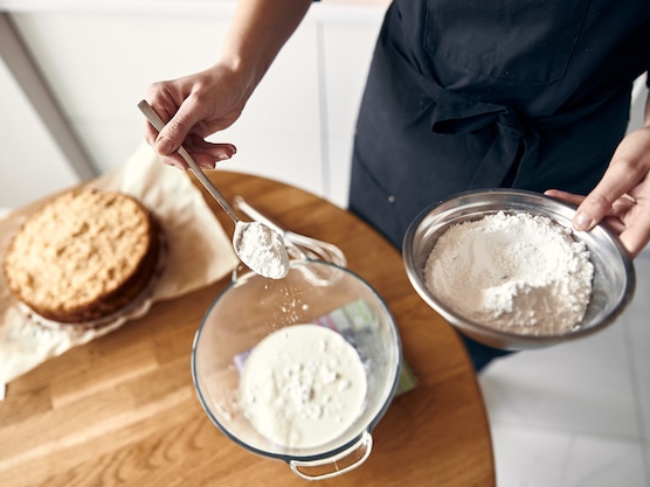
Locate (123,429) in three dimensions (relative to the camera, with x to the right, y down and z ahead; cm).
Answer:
(-24, 22, 59)

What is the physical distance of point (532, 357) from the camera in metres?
1.18

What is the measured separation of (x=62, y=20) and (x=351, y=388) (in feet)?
3.14

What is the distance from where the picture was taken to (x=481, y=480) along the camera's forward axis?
54 cm

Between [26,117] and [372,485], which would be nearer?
[372,485]

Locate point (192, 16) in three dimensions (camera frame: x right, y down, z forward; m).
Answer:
(-0.25, -0.43, 0.96)

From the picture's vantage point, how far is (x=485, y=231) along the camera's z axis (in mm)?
486

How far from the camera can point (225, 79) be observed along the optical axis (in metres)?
0.57

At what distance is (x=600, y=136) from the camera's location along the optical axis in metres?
0.64

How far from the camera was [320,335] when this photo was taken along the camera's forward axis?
63 centimetres

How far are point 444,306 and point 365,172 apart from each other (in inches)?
17.5

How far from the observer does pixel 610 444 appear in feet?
3.47

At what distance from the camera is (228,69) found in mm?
584

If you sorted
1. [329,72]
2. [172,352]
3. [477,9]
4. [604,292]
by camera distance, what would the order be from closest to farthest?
1. [604,292]
2. [477,9]
3. [172,352]
4. [329,72]

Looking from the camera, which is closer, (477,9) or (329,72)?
(477,9)

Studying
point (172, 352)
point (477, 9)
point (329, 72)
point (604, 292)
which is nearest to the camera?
point (604, 292)

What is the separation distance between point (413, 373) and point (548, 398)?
2.21 ft

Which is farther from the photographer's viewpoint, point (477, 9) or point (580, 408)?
point (580, 408)

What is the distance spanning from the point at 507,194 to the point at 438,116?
0.18 metres

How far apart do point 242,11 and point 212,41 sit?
1.41ft

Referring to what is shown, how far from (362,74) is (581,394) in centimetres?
85

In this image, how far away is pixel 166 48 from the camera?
1043 millimetres

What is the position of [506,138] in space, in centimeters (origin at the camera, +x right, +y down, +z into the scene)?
(22, -13, 62)
